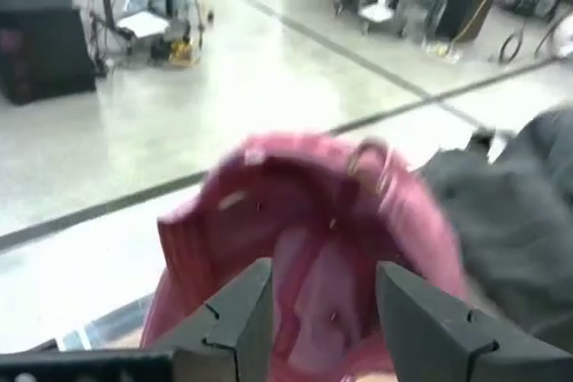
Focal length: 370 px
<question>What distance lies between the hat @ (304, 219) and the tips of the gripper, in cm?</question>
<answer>About 15.5 cm.</answer>
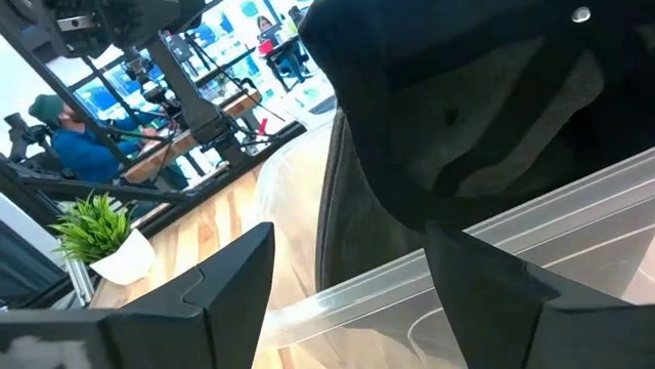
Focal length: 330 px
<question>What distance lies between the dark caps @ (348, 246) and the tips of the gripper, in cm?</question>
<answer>About 8.0 cm.</answer>
